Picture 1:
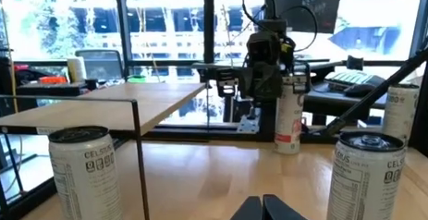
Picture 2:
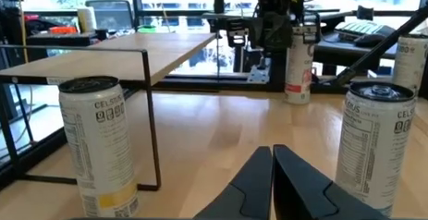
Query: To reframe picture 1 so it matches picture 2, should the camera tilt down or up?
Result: Down.
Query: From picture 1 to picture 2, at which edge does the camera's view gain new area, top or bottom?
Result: Bottom.
